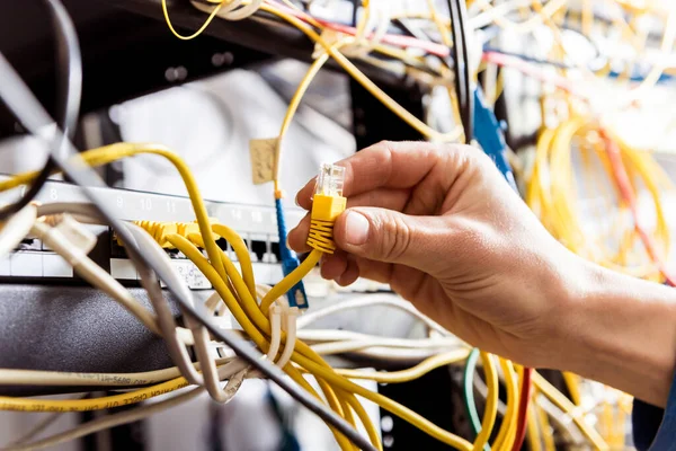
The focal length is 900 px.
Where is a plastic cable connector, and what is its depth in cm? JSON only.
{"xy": [327, 208], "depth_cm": 35.0}
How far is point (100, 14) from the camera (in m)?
0.408
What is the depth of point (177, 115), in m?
0.441
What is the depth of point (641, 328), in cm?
44.0
